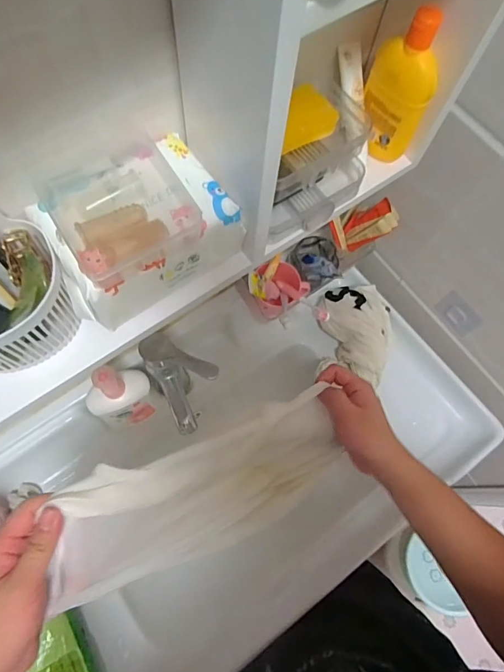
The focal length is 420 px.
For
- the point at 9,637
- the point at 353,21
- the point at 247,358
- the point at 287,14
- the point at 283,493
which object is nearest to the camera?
the point at 287,14

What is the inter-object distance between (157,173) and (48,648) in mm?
625

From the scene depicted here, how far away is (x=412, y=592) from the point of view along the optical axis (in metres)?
1.093

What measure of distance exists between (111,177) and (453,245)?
485mm

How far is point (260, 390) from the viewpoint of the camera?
2.562 feet

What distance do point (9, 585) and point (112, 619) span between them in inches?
15.33

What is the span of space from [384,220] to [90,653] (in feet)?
2.512

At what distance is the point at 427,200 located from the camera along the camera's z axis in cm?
60.4

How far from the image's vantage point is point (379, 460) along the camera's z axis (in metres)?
0.464

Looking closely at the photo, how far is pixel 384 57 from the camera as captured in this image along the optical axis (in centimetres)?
40.0

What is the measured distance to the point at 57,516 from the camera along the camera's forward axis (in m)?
0.319

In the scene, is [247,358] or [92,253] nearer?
[92,253]

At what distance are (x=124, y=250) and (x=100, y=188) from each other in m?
0.060

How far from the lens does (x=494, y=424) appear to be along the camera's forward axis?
2.267ft

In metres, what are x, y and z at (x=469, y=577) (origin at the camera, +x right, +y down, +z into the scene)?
(0.214, 0.239, 0.411)

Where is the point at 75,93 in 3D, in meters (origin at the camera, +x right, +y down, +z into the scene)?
(-0.133, -0.181, 0.312)

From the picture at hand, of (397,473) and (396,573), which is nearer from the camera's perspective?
(397,473)

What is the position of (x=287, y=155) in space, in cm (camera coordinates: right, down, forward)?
(3.2, -16.2, 38.1)

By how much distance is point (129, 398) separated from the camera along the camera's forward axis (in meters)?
0.608

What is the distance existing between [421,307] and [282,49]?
1.994 feet

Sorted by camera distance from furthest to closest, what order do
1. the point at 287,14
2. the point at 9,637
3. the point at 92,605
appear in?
the point at 92,605 → the point at 9,637 → the point at 287,14

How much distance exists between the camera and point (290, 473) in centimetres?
53.0

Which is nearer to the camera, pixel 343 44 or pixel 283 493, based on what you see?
pixel 343 44
